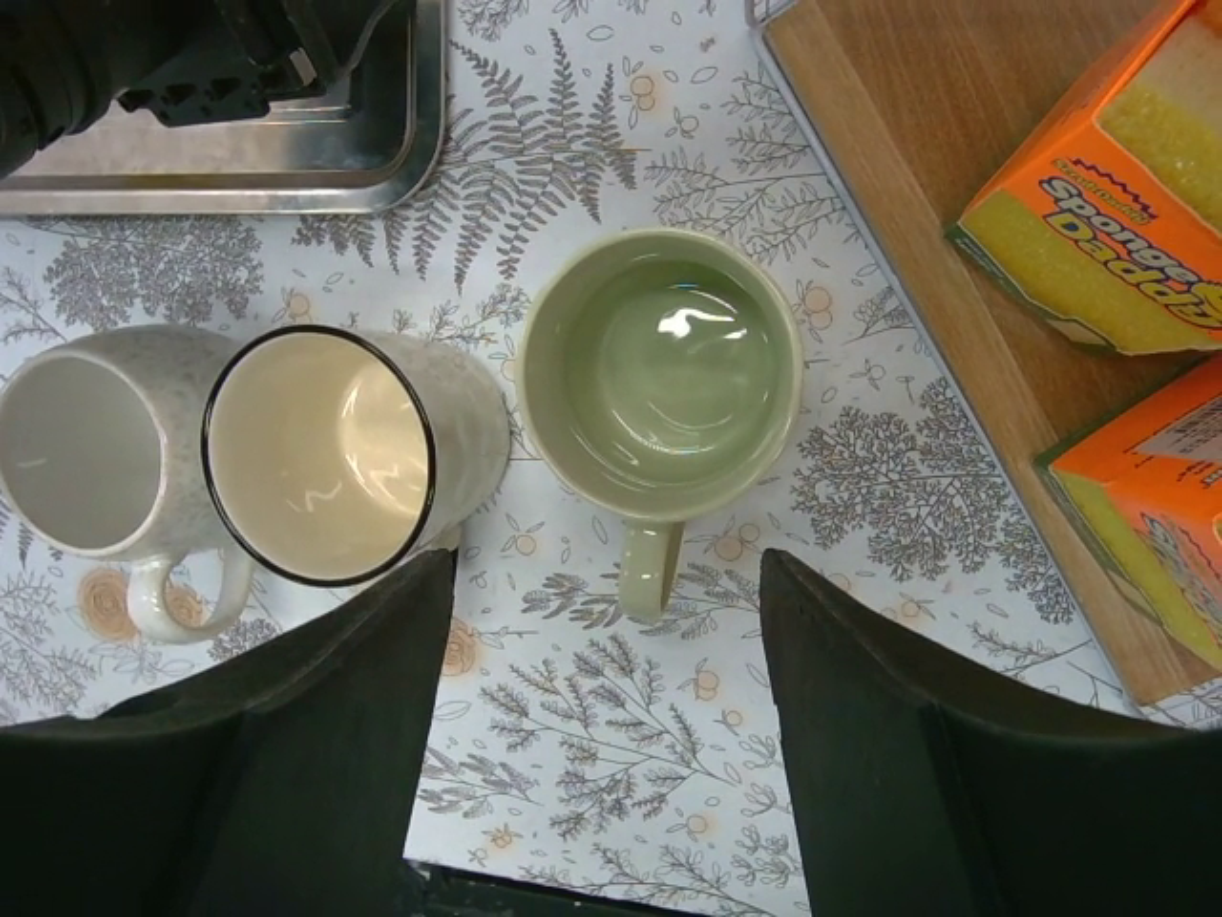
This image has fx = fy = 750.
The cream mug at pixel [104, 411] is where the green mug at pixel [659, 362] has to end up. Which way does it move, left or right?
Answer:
Left
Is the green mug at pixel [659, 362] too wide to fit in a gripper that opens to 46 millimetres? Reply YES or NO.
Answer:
YES
